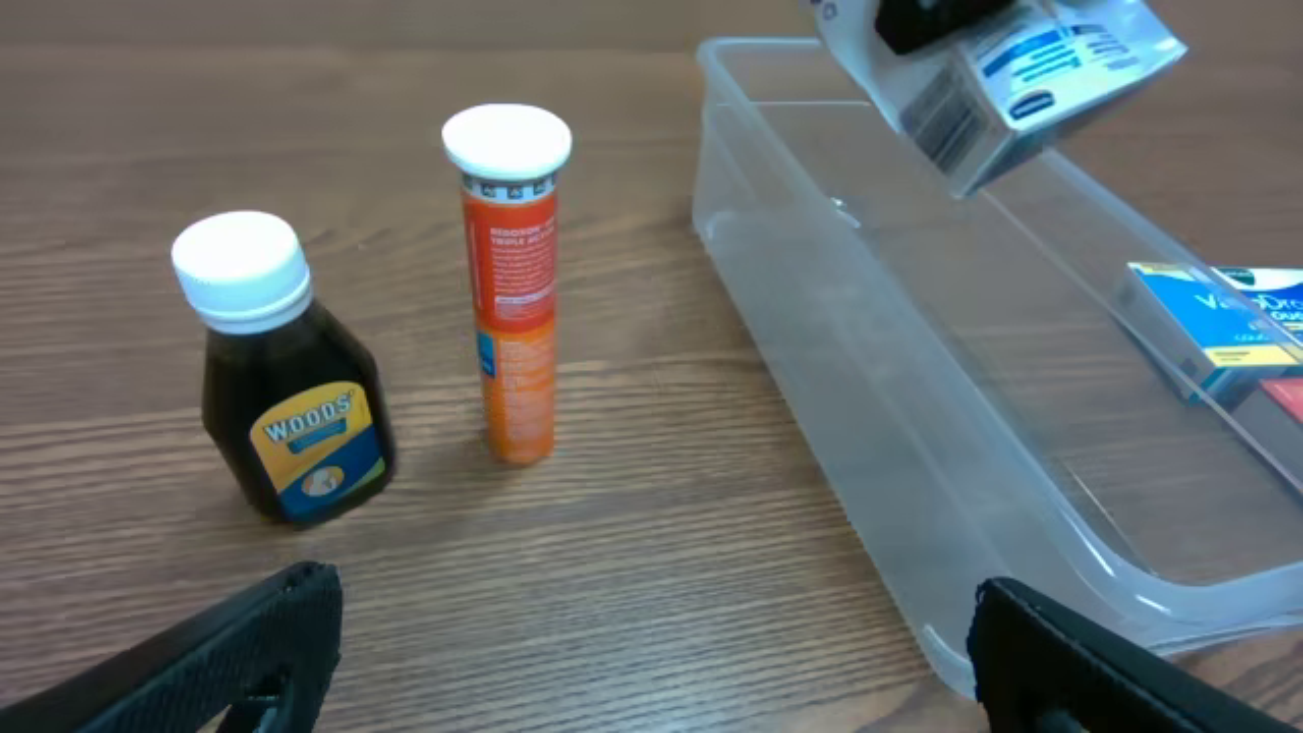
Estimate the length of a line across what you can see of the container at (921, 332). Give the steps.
Real size ≈ 16.4 cm
Edges: (804, 436), (1174, 242)
Size in the image = √((1174 - 804)² + (436 - 242)²) = 418 px
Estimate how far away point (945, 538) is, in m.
0.213
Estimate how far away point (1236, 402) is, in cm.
24.3
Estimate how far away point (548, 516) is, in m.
0.250
